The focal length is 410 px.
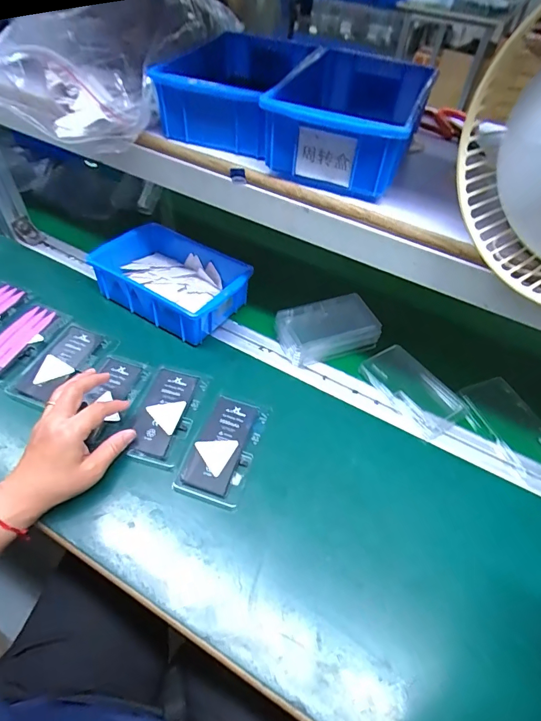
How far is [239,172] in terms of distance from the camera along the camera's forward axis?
1.400ft

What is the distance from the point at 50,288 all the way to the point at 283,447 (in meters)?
0.48

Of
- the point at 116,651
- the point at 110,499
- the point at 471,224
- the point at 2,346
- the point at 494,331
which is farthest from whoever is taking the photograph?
the point at 494,331

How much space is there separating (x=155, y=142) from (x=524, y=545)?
0.59m

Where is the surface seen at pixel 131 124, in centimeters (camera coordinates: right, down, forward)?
(-14.4, -24.5, 42.6)

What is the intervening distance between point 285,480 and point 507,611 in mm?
244

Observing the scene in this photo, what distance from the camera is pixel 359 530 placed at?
42.6 centimetres

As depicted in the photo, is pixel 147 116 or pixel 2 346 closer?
pixel 147 116

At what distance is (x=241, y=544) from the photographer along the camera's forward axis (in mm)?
409

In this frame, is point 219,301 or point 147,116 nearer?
point 147,116

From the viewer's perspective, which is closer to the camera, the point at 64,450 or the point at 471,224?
the point at 471,224

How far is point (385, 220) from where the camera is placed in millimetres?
376

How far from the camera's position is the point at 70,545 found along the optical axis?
15.77 inches

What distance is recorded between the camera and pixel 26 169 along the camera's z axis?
824 millimetres

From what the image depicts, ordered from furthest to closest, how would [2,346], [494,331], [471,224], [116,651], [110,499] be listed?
1. [494,331]
2. [2,346]
3. [116,651]
4. [110,499]
5. [471,224]

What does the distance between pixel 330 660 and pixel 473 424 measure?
311 mm

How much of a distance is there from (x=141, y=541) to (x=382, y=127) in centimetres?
43.3

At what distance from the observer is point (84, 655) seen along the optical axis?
46.5 cm

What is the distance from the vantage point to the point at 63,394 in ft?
1.40

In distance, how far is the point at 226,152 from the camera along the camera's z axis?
43.4 centimetres

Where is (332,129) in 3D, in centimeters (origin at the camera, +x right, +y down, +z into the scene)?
(5.1, -19.1, 34.0)

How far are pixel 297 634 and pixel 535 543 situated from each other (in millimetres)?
270

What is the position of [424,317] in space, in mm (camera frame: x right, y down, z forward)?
(240, -67, 640)
